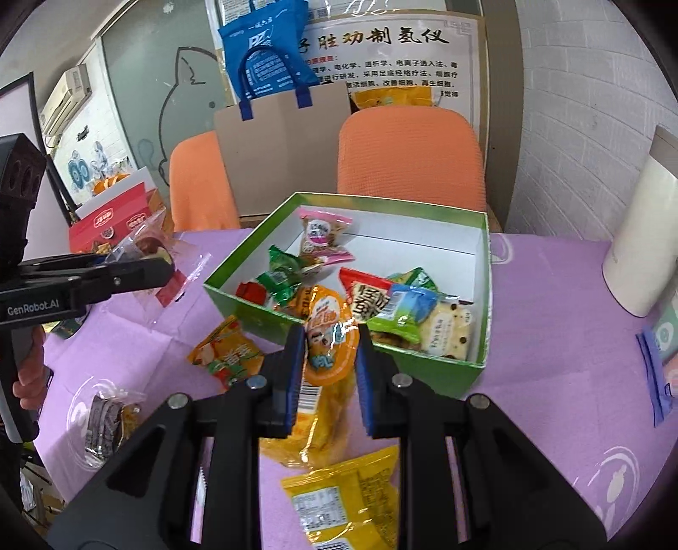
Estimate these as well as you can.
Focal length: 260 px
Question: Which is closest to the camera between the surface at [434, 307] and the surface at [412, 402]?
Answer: The surface at [412, 402] is closer.

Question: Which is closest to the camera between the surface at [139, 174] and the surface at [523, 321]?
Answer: The surface at [523, 321] is closer.

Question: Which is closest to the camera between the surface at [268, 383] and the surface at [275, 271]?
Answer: The surface at [268, 383] is closer.

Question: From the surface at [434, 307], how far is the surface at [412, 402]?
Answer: 17.4 cm

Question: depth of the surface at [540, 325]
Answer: Depth: 21.7 cm.

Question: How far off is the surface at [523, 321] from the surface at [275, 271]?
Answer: They're about 28.2 cm apart.

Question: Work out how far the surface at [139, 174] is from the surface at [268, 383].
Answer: It's about 56.9 cm.

